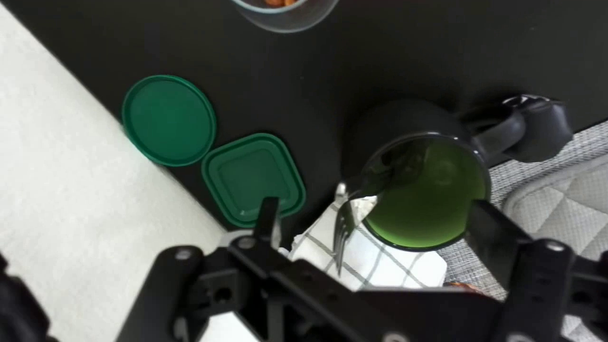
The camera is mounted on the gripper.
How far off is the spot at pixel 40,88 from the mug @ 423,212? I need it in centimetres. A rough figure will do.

approximately 32 cm

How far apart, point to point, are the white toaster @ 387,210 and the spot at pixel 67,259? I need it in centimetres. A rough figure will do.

This image doesn't seem to have a white toaster in it.

